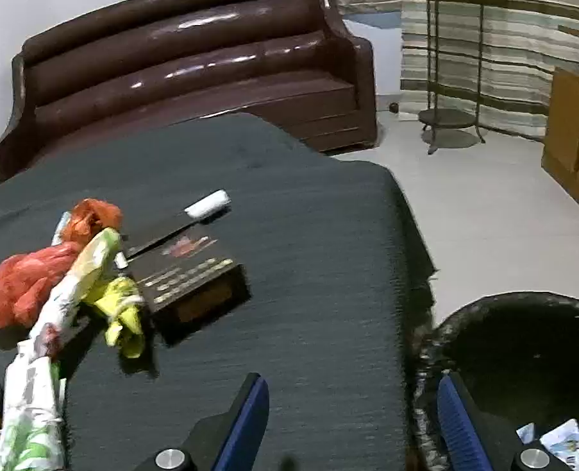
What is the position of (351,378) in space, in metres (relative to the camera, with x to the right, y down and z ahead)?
(0.025, 0.059, 0.155)

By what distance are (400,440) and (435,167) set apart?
1601 mm

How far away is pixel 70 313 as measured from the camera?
0.191 metres

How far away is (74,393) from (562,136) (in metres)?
1.631

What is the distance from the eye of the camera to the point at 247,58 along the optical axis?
187.5 cm

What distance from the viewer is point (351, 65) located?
5.328ft

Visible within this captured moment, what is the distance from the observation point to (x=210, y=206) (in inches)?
11.24

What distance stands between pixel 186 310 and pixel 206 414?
5.8 centimetres

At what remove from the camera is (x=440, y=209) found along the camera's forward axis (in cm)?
130.3

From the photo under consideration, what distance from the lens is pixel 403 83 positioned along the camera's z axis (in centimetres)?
203.2

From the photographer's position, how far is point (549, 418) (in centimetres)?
29.6

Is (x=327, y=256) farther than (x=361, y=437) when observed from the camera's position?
Yes

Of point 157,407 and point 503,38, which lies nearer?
point 157,407

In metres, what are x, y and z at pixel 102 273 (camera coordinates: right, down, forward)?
(-0.116, 0.020, 0.223)

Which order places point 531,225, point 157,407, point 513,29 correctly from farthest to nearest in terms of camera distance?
point 513,29 > point 531,225 > point 157,407

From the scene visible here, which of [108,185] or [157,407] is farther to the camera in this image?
[108,185]

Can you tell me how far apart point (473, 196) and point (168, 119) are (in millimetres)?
1300

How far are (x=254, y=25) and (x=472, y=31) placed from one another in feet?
3.579

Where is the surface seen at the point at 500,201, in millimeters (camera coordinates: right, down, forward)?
(758, -143, 1291)

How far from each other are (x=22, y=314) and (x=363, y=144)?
1770 millimetres

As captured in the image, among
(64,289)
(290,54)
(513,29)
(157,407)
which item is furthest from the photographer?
(290,54)

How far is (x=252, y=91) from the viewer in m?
1.755

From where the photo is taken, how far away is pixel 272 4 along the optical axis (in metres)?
1.863
